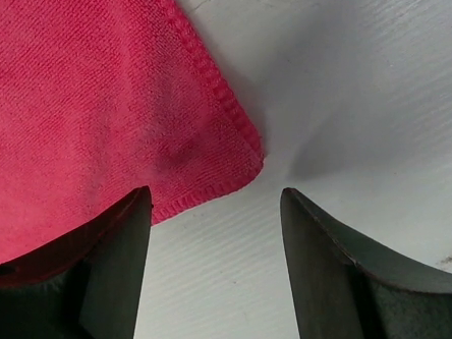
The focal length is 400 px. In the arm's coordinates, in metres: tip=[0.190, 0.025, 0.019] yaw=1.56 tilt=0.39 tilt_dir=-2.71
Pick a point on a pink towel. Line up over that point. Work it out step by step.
Pink towel: at (53, 85)
Spot straight below the gripper: (221, 179)
Offset right in the picture ≈ -0.061 m
Offset up in the picture ≈ 0.037 m
Picture right, in the arm's axes = (cos(yaw), sin(yaw)) = (cos(1.56), sin(1.56)) = (0.011, 1.000)
Picture up, in the arm's axes = (-sin(yaw), cos(yaw)) = (-1.000, 0.011)
Move = offset right · picture right + offset up · picture up = -0.061 · (0.011, 1.000) + 0.037 · (-1.000, 0.011) = (-0.038, -0.061) m
Target = tip + move = (0.190, 0.025) + (-0.038, -0.061) = (0.152, -0.036) m
Distance to move = √((-0.038)² + (-0.061)²) = 0.072 m
Lined up already (within 0.02 m)? 0.072 ≥ 0.02, so no
